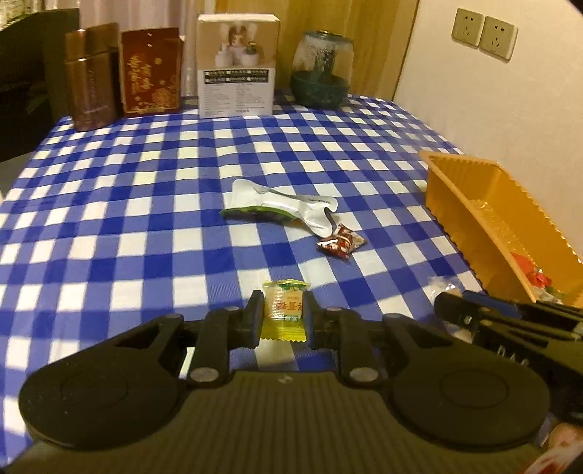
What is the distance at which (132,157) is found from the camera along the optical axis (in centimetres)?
33.1

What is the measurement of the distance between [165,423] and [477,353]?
0.269 ft

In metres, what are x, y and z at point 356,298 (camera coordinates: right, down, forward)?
(0.062, 0.058, 0.220)

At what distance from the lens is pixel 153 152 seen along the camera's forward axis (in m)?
0.346

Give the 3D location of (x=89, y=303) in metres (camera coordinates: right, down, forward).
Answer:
(-0.161, 0.061, 0.177)

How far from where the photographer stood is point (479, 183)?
347mm

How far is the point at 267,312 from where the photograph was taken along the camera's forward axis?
0.139 metres

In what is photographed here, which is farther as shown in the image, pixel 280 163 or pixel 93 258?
pixel 280 163

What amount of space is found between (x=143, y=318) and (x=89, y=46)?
17.69 inches

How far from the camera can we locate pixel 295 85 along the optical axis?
0.506 meters

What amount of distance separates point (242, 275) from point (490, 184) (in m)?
0.416

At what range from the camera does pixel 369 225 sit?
0.288m

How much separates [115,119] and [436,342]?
55.2 cm

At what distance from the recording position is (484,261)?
0.229 metres

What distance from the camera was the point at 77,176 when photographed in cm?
28.7

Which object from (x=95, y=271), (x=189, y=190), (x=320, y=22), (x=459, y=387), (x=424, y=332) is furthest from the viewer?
(x=320, y=22)

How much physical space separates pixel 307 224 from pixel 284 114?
0.994 feet

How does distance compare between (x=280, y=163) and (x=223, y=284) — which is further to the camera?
(x=280, y=163)

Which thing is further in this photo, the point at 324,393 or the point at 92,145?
the point at 92,145

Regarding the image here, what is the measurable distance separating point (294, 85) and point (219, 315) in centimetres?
53.0

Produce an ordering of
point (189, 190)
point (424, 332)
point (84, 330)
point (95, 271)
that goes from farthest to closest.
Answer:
point (189, 190) > point (95, 271) > point (84, 330) > point (424, 332)

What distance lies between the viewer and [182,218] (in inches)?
10.35

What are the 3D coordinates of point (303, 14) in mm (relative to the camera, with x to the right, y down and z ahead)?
(44, -470, 454)
